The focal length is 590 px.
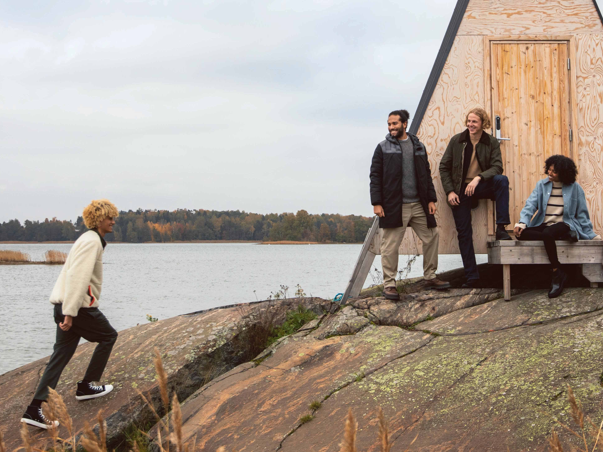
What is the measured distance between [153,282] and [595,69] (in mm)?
30809

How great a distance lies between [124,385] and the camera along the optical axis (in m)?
6.50

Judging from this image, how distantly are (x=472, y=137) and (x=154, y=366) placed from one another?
460 cm

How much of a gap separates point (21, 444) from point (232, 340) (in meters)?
2.32

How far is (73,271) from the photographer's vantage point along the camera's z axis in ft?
17.8

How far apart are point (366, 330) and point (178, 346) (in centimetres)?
222

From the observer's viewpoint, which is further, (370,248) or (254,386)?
(370,248)

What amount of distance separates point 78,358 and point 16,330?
11847mm

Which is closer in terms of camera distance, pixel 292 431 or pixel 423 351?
pixel 292 431

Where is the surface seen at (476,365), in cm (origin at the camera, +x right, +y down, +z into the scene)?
(153, 122, 501)

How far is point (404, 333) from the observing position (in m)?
6.30

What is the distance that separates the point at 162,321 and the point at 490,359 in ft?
15.9

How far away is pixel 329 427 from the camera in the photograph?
178 inches

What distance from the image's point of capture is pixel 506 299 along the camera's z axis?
261 inches

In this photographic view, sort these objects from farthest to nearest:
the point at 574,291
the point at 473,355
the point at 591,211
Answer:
the point at 591,211 → the point at 574,291 → the point at 473,355

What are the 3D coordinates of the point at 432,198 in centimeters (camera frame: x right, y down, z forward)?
(166, -35, 731)

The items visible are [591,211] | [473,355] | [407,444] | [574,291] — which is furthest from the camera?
[591,211]

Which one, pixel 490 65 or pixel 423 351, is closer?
pixel 423 351

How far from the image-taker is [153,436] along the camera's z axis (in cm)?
539

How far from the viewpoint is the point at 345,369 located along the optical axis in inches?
222

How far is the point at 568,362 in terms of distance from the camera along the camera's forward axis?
15.1 ft

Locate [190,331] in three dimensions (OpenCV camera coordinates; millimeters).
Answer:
(-1331, 1294, 7457)

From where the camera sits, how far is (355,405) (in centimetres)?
481
